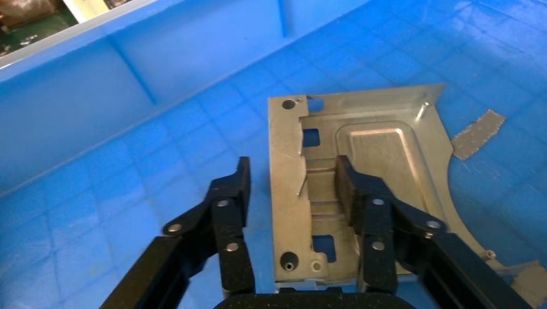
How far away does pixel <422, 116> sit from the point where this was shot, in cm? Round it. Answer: 21
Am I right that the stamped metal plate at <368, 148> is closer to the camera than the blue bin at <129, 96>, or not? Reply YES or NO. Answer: YES
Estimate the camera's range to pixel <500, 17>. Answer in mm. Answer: 272
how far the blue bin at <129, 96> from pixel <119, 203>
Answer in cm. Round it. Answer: 9
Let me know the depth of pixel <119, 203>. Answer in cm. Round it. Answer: 22
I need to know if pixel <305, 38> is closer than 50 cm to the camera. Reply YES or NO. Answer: YES
